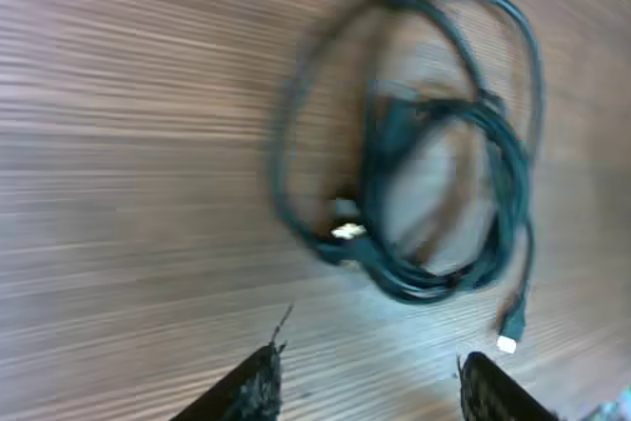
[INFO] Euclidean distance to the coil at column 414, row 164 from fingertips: 18 centimeters
